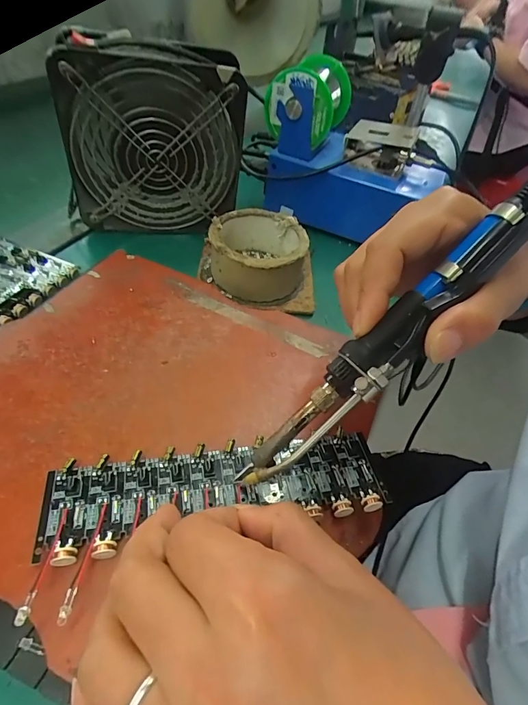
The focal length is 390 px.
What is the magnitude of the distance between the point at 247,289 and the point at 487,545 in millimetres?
267

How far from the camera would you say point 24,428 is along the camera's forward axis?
0.668 feet

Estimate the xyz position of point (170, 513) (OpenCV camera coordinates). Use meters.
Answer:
(-0.040, 0.069, 0.167)

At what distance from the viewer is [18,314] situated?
0.946ft

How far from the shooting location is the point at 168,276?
30.3 cm

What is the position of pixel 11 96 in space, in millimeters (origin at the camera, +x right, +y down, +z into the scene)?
(-392, -397, 601)

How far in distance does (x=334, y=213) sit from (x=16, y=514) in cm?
41.2

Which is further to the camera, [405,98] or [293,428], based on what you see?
[405,98]

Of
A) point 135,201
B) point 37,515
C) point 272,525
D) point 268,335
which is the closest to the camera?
point 272,525

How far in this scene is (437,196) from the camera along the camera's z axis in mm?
197

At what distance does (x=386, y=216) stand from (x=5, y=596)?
18.19 inches

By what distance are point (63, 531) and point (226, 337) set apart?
0.15m

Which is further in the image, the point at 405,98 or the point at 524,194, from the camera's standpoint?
the point at 405,98

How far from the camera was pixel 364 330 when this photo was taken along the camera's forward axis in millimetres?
188

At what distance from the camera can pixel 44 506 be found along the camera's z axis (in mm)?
176

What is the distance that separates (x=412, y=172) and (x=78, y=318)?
35.4 cm

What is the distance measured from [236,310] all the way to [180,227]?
165 millimetres

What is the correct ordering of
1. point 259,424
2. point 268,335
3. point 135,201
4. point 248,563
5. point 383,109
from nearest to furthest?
point 248,563 → point 259,424 → point 268,335 → point 135,201 → point 383,109

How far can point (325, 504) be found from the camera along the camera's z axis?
0.19 meters

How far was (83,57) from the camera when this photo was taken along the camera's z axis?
28.1 cm

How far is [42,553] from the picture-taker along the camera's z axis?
16.3cm

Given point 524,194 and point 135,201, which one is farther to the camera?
point 135,201

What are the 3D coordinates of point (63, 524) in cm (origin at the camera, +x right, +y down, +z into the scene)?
(-8.9, 7.6, 17.2)
